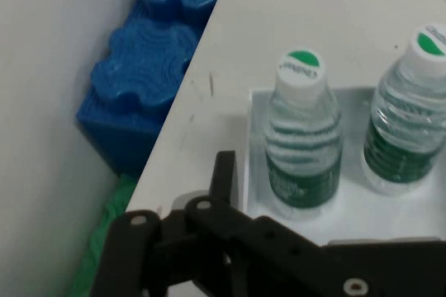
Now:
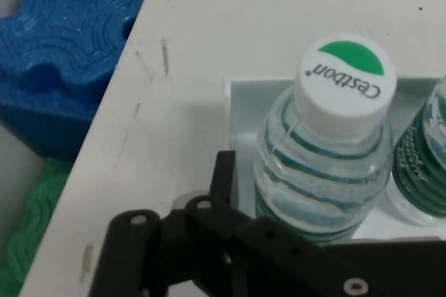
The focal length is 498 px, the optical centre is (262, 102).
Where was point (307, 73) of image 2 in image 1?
[280, 67]
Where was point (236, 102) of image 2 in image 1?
[258, 108]
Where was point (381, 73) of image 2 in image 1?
[318, 65]
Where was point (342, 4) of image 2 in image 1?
[339, 45]
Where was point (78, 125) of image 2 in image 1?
[149, 139]
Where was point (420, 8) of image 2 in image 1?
[396, 46]
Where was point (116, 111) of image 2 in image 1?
[178, 120]
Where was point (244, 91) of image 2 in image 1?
[262, 97]
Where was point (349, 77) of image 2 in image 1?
[301, 68]
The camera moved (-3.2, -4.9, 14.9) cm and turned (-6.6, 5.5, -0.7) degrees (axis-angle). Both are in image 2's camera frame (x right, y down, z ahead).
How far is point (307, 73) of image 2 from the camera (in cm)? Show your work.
Match in image 1: (280, 67)
Lens distortion: small
Without the rotation = (280, 67) rotated by (6.6, -5.5, 0.7) degrees = (233, 8)
Shift in x = 233 - 307 = -74 px
Pixels from centre = 233 - 262 = -29 px
Depth = (focal length * move right - pixels from centre * move ahead) / shift = (498 * (-3.2) - (-29) * 14.9) / (-74) = (-1593.6 - (-432.1)) / (-74) = -1161.5 / (-74) = 15.7 cm
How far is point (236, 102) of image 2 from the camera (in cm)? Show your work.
Match in image 1: (258, 108)
Lens distortion: small
Without the rotation = (258, 108) rotated by (6.6, -5.5, 0.7) degrees = (210, 50)
Shift in y = 50 - 102 = -52 px
Pixels from centre = 50 - 102 = -52 px
Depth = (focal length * move down - pixels from centre * move ahead) / shift = (498 * (-4.9) - (-52) * 14.9) / (-52) = (-2440.2 - (-774.8)) / (-52) = -1665.4 / (-52) = 32.0 cm
